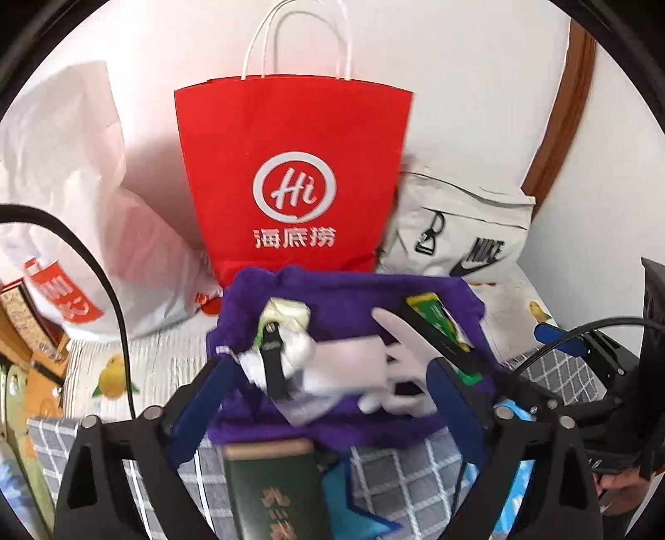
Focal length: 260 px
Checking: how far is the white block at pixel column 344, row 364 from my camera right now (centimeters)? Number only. 23.8
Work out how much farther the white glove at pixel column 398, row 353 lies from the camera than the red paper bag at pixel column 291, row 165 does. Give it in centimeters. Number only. 4.6
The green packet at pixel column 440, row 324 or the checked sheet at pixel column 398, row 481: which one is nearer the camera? checked sheet
